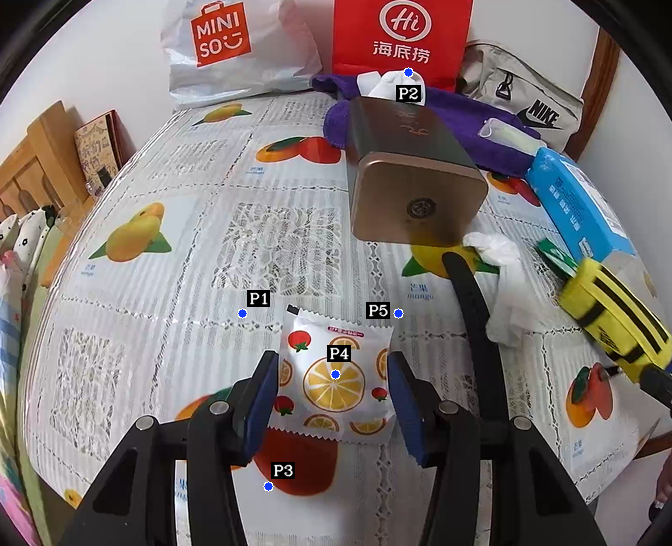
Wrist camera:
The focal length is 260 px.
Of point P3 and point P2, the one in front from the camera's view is point P3.
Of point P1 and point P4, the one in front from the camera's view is point P4.
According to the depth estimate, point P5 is 6 inches from the camera.
